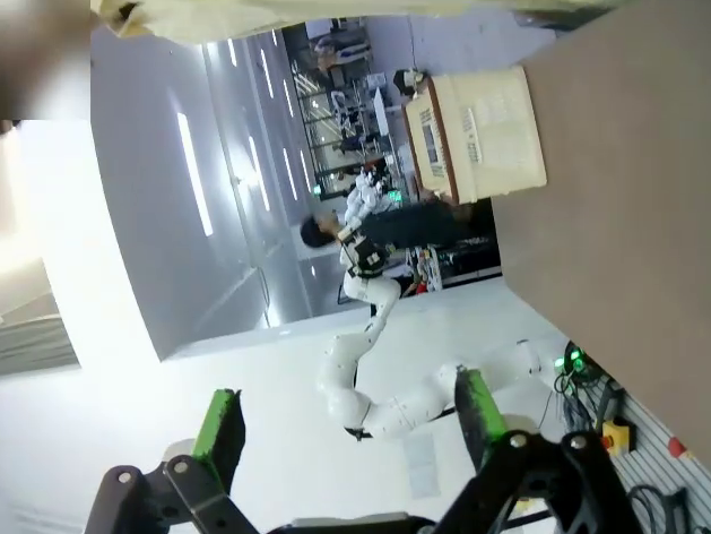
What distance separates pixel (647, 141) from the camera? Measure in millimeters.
420 mm
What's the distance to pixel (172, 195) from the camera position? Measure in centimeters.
304.0 cm
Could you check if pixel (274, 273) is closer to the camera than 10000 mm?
yes
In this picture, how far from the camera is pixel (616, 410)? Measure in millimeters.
823 mm
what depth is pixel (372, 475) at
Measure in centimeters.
242.8 cm
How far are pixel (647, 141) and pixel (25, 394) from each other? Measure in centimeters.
382.7 cm
